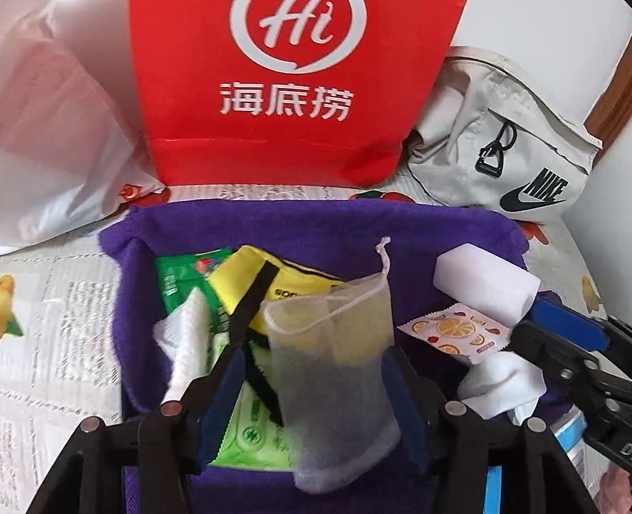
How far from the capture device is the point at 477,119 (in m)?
0.239

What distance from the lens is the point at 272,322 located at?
136 millimetres

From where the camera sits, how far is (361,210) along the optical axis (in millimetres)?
221

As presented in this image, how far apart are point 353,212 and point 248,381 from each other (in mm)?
144

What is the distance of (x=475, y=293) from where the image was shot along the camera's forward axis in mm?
199

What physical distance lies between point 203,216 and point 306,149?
103mm

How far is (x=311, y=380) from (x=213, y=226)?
0.123 meters

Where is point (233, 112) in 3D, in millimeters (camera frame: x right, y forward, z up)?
(-61, 193, 109)

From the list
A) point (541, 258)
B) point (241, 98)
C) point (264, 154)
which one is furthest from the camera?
point (541, 258)

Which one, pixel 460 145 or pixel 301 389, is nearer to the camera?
pixel 301 389

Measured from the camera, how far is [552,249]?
33.6 cm

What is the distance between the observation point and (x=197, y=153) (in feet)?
0.726

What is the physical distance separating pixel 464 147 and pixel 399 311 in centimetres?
18.4

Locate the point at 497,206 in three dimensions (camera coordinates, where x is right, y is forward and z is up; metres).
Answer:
(0.213, 0.293, 0.063)

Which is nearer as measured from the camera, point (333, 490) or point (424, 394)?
point (424, 394)

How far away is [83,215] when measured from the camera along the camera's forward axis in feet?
0.586

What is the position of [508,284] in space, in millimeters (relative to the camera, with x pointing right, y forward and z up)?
(145, 186, -19)

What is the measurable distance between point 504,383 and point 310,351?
0.115 meters

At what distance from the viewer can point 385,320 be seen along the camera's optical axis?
156mm

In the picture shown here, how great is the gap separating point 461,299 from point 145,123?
287 mm

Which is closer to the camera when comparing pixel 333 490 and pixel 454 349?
pixel 333 490

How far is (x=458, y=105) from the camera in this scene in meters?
0.235

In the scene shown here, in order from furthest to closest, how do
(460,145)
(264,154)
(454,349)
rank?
(460,145)
(264,154)
(454,349)
